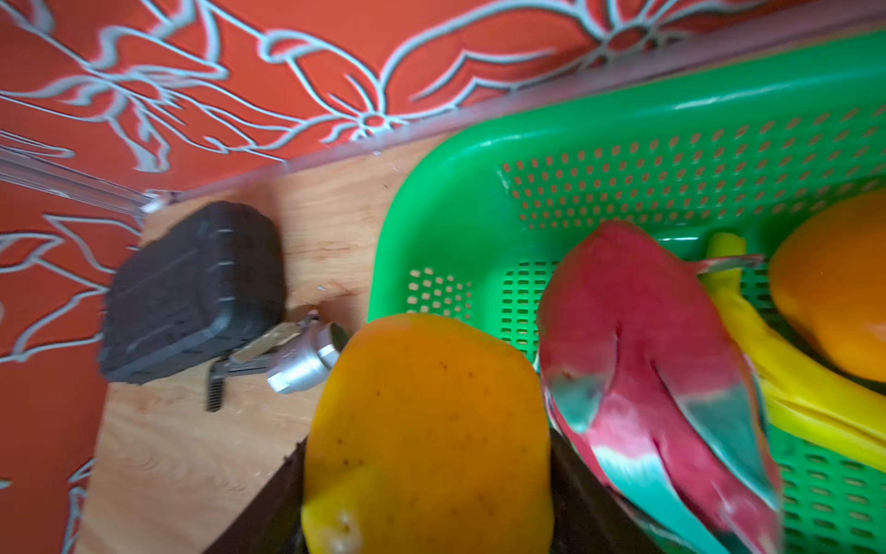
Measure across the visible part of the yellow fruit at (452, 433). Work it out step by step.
Actual size ≈ 6.0 cm
Opposite edges: (309, 433), (549, 433)
Size in pixels = 549 − 309 = 240 px
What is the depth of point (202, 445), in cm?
37.9
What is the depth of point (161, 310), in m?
0.328
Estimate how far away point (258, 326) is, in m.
0.313
